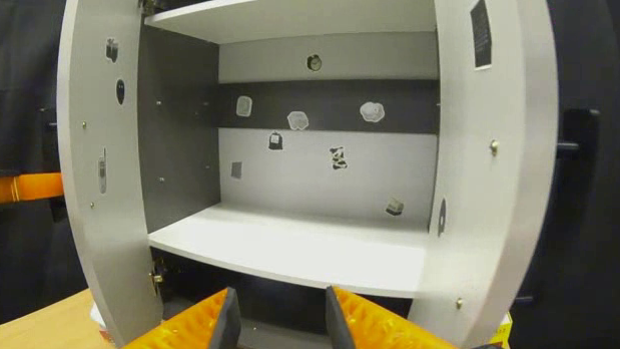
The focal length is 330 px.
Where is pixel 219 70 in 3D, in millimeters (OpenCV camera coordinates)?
(-195, -255, 644)

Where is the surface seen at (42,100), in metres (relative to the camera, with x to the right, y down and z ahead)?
(-0.855, -0.247, 0.738)

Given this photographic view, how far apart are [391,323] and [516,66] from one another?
4.77 inches

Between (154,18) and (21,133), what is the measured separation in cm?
71.8

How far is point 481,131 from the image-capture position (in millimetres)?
156

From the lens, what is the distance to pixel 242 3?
0.381 metres

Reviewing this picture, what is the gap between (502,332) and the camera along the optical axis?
25.1cm

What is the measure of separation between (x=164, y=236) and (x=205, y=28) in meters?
0.437

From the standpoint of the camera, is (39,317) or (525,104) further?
(39,317)

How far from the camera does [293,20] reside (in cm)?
46.3

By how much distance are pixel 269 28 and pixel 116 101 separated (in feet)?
0.981

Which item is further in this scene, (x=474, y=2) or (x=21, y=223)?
(x=21, y=223)

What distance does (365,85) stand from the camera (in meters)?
0.561

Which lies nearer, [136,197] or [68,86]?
[68,86]

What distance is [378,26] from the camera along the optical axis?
47.9 cm

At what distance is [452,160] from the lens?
9.90 inches

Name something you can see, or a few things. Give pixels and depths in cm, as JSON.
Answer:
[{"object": "shoe cabinet", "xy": [296, 248], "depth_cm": 51.3}]

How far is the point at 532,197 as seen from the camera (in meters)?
0.102
